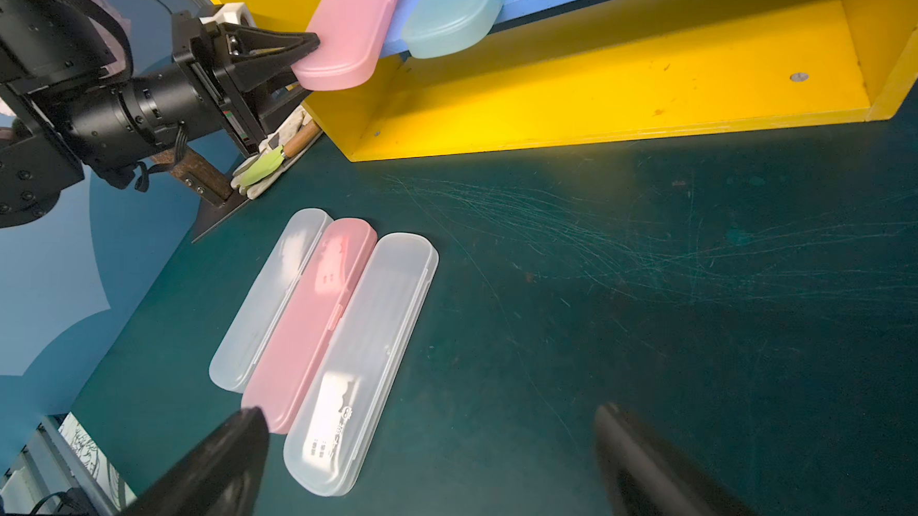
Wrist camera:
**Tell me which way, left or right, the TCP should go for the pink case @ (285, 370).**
left

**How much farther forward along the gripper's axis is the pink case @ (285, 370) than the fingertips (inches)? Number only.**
7.8

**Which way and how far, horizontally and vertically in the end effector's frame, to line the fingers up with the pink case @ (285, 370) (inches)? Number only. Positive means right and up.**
-5.8, -7.5

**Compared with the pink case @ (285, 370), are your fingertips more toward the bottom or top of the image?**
bottom

